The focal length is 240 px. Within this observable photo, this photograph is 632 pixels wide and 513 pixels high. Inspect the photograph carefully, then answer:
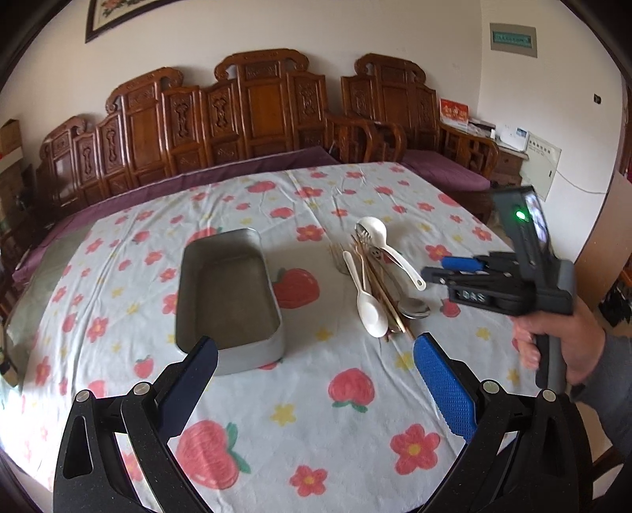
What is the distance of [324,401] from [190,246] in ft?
0.956

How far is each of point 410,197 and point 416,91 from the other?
4.056ft

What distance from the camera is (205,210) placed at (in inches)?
20.98

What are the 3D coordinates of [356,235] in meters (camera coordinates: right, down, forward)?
(0.072, -0.059, 0.424)

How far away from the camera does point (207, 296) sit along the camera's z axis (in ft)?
1.098

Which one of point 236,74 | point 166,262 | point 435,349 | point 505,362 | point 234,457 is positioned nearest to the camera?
point 435,349

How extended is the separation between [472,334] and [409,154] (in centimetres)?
123.0

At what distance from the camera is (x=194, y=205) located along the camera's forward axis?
56.2cm

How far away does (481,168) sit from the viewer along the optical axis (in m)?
1.093

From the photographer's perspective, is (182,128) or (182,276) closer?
(182,276)

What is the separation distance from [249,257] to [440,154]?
158.6 cm

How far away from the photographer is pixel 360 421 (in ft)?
0.688

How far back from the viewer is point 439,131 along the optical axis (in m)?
1.307

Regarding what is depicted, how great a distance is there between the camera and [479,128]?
128.8cm

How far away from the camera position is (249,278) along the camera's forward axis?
36.1 cm

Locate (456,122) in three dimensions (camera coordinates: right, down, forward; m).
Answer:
(1.021, -1.064, 1.313)

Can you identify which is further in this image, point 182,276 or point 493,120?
point 493,120

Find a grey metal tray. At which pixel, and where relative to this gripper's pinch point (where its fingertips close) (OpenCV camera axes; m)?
(226, 291), offset (-0.131, -0.001, 0.211)

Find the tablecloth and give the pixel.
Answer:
(316, 414)

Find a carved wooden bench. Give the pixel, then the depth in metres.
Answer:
(252, 115), 1.088 metres
